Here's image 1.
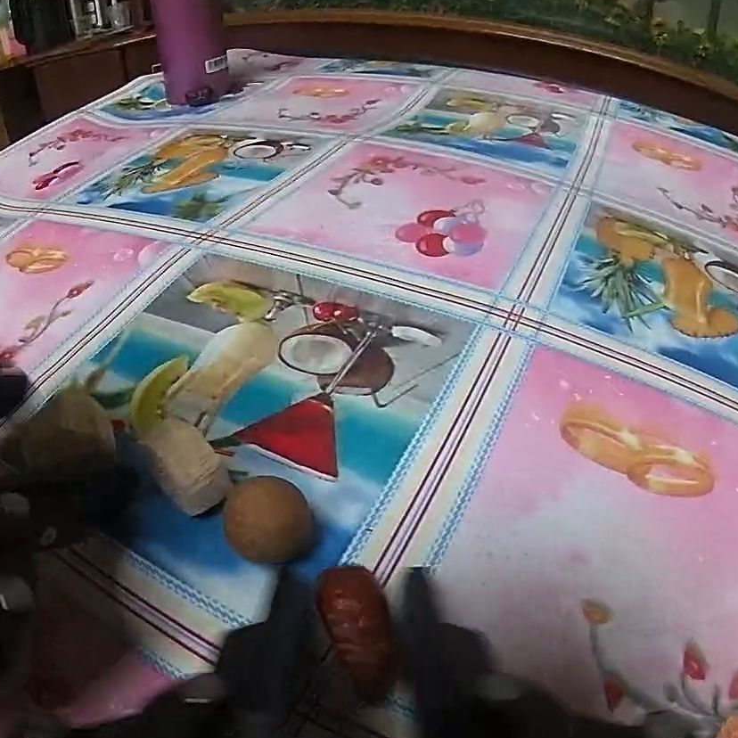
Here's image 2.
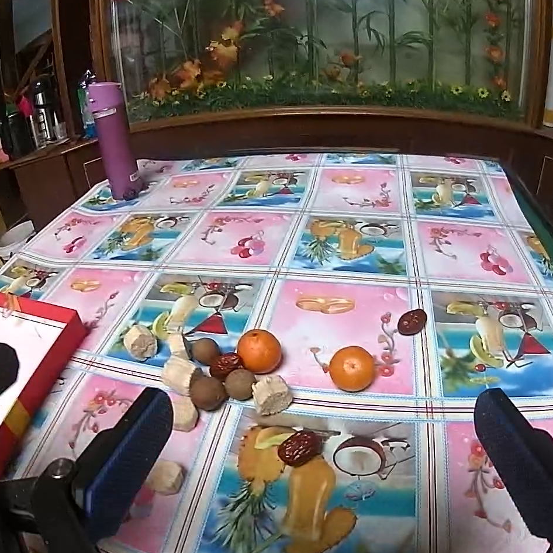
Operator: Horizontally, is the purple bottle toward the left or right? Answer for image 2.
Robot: left
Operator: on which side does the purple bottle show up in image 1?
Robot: left
